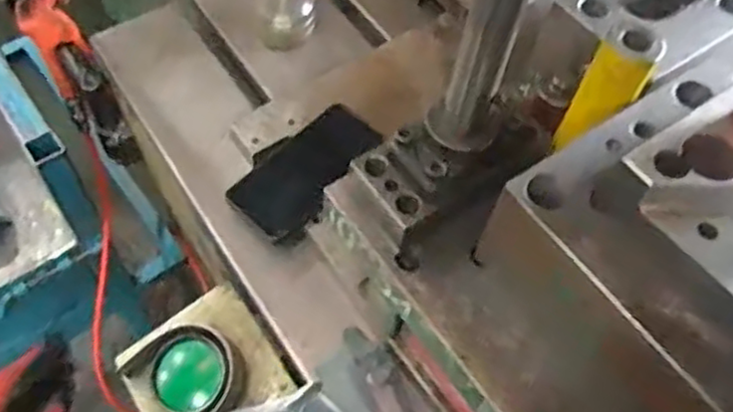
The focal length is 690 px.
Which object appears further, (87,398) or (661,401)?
(87,398)

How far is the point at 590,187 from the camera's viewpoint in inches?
18.14

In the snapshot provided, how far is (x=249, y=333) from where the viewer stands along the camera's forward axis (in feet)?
2.173

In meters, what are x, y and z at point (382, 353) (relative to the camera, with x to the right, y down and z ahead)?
(0.013, 0.130, 0.619)

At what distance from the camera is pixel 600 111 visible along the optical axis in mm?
513

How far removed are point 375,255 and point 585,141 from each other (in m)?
0.180

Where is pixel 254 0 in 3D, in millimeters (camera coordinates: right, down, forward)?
(-135, -247, 813)

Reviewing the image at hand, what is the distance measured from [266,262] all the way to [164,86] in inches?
9.45

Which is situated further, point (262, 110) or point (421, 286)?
point (262, 110)

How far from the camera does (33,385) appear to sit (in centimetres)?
50.4

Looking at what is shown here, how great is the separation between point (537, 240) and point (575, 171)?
60 millimetres

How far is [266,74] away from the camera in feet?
2.695

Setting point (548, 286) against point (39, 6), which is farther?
point (39, 6)

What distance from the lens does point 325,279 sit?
66.8 cm

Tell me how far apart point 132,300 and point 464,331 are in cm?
74.1

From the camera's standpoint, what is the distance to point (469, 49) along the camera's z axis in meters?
0.440

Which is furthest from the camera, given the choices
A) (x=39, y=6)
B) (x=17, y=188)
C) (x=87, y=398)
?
(x=87, y=398)

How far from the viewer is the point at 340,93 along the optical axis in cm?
76.0

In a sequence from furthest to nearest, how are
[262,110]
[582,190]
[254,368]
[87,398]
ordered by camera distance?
[87,398] → [262,110] → [254,368] → [582,190]

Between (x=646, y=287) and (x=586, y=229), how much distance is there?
0.049 metres

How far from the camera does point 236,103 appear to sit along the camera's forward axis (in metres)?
0.751

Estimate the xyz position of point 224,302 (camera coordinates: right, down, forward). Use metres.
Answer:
(-0.139, 0.093, 0.670)
